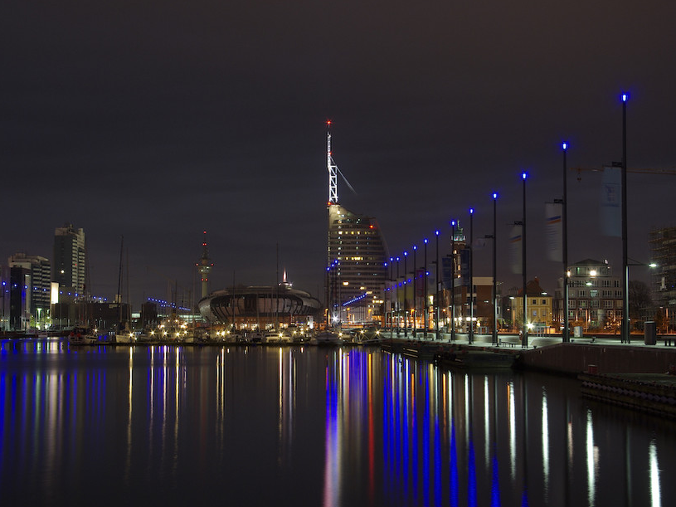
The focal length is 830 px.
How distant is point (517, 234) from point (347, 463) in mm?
43629

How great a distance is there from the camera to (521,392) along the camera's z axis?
48.3m

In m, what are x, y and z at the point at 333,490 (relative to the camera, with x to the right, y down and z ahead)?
(-0.13, 6.27, 21.95)

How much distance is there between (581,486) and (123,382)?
46.5m

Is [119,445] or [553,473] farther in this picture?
[119,445]

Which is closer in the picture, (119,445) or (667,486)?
(667,486)

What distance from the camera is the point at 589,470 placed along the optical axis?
2398 cm

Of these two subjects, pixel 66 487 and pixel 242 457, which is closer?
pixel 66 487

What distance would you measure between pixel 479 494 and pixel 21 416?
1056 inches

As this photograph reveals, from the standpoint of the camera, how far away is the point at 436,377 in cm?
6363

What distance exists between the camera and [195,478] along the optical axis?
2398 cm

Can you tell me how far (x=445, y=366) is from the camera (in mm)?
75794

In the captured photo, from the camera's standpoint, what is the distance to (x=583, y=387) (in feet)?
144

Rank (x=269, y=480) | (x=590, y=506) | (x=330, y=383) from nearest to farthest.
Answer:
(x=590, y=506), (x=269, y=480), (x=330, y=383)

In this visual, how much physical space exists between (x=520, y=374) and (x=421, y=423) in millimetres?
28916

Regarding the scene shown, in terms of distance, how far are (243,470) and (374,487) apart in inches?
198

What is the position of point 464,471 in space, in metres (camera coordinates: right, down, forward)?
(3.69, 6.34, 24.10)

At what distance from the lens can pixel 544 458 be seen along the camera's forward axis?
26.2 m

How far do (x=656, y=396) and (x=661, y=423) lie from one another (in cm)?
263

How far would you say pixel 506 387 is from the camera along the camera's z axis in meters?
51.4

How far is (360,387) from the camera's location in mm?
55934

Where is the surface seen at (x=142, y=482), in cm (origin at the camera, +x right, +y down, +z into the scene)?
(-551, 645, 2342)

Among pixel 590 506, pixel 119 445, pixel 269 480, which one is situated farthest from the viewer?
pixel 119 445
